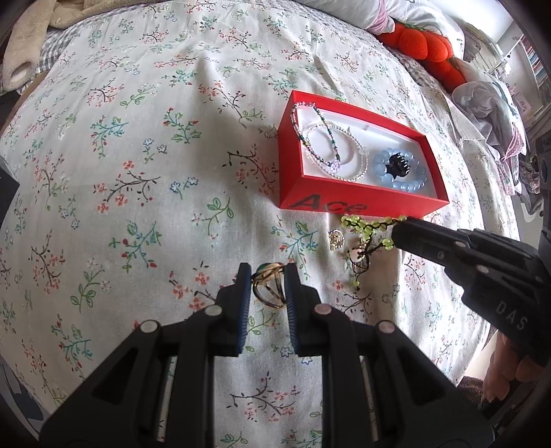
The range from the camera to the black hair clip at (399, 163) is 168 millimeters.
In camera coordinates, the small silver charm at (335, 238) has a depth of 185 millimeters.
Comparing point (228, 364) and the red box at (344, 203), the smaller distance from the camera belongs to point (228, 364).
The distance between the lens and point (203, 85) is 197 millimeters.
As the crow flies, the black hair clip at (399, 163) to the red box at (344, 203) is 72 millimeters.
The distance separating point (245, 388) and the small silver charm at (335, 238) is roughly 149 millimeters.
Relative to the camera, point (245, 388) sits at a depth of 120 millimeters.
